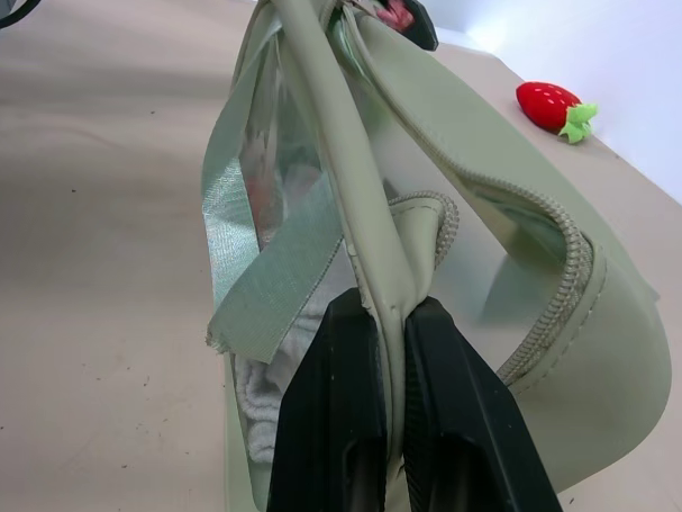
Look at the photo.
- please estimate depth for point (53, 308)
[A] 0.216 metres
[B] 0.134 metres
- [A] 0.216 metres
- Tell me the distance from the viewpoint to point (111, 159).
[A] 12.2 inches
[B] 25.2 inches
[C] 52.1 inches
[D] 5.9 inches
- [A] 12.2 inches
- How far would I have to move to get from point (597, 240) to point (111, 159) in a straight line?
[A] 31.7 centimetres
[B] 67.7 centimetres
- [A] 31.7 centimetres
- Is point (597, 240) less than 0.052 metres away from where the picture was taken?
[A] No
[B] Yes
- [A] No
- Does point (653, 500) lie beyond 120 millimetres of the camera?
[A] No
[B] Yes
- [B] Yes
